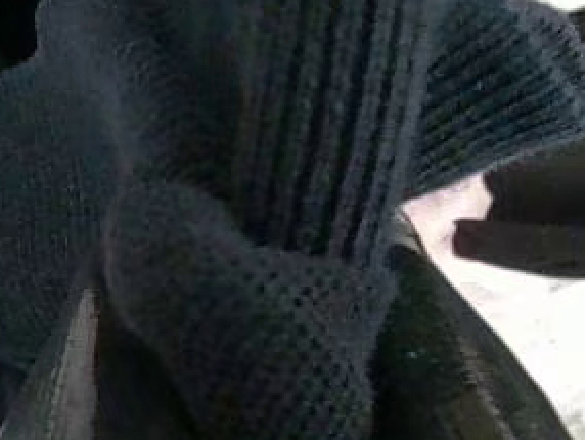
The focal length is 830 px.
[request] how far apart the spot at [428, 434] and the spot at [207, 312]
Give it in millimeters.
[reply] Roughly 18 mm.
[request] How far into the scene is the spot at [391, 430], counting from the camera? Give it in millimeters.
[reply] Roughly 60 mm.
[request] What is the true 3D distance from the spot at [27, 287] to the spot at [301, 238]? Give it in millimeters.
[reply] Roughly 53 mm.
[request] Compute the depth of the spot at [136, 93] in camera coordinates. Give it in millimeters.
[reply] Roughly 74 mm.
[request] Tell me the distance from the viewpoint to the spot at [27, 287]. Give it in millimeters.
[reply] Roughly 101 mm.
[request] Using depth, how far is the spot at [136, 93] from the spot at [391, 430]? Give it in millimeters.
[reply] Roughly 37 mm.
